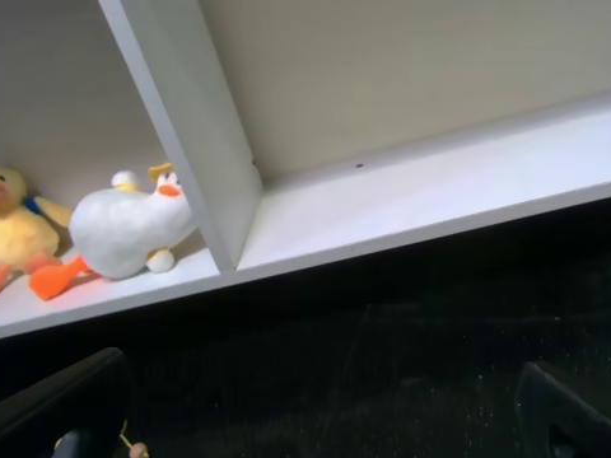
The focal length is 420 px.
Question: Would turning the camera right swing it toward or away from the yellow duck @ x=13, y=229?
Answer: Away from

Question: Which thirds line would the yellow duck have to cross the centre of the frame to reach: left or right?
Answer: Right

